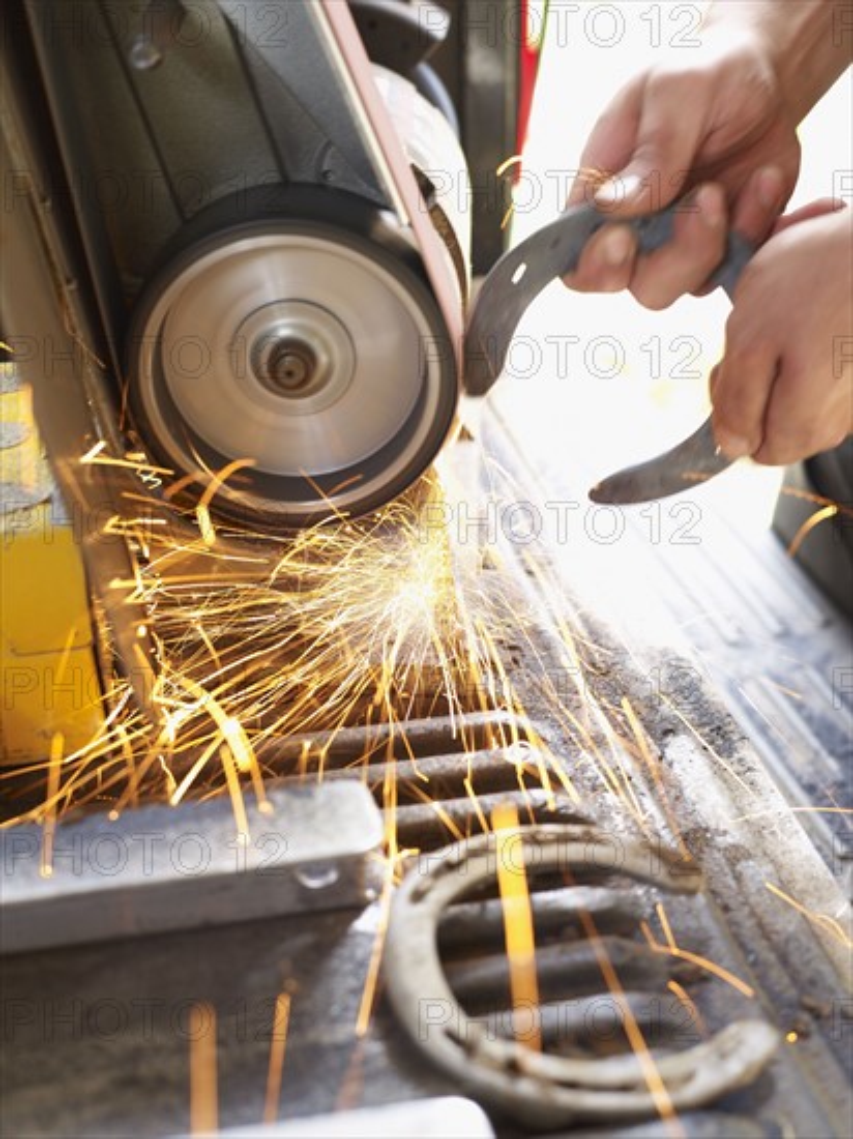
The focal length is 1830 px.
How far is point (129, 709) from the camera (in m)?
0.998
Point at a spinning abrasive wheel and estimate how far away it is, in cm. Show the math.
Location: (295, 359)
Endpoints: (228, 201), (357, 512)
Size in the image = √((357 - 228)² + (512 - 201)²) = 337 px
Actual size ≈ 18.5 cm
Distance from the camera = focal length × actual size / size in the image = 1830 × 18.5 / 337 = 100.5 cm
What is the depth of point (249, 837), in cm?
88.9
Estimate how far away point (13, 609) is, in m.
0.927
